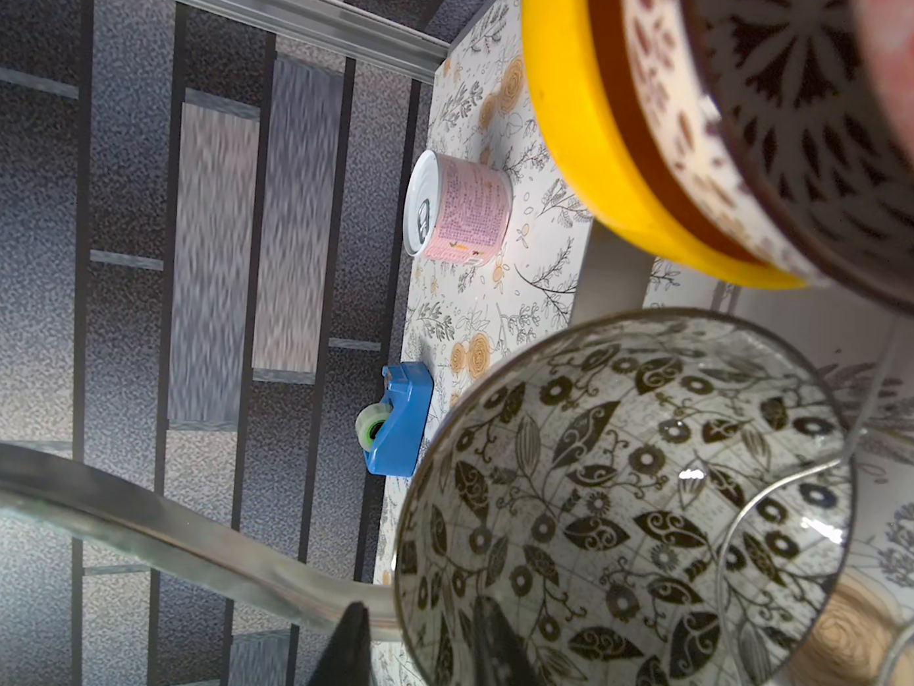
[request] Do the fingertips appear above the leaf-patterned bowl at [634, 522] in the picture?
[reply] no
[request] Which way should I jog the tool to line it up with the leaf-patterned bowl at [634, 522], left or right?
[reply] right
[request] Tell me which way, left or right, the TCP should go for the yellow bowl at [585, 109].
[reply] right
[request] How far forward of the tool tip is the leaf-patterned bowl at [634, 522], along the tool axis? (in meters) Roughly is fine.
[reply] 0.05 meters
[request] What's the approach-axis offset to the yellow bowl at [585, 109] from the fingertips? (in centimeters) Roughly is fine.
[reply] 3 centimeters
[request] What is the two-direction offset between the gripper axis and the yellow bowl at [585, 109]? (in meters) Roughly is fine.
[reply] right 0.03 meters, then up 0.09 meters
